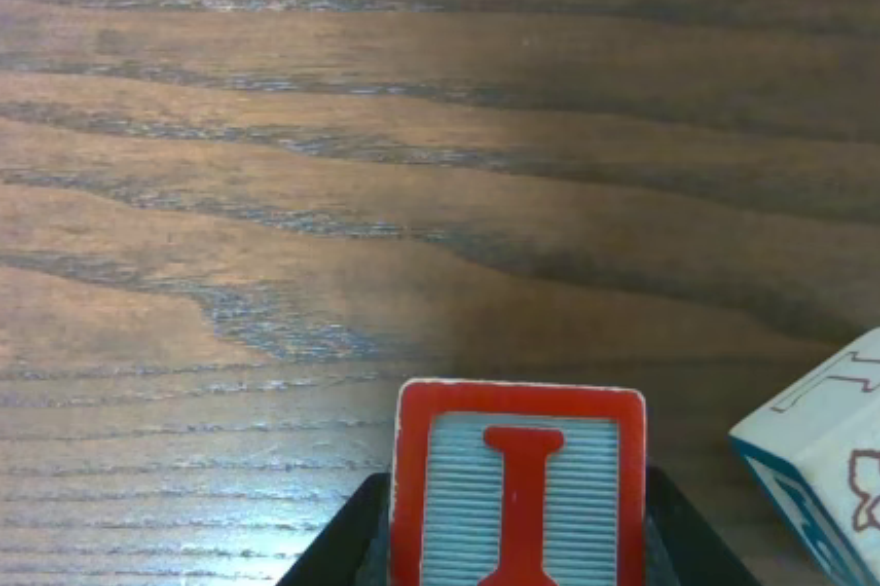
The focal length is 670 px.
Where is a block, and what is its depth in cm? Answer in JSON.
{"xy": [521, 455], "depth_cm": 7.8}
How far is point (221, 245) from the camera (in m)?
0.115
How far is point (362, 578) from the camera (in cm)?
7.3
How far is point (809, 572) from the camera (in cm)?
10.6
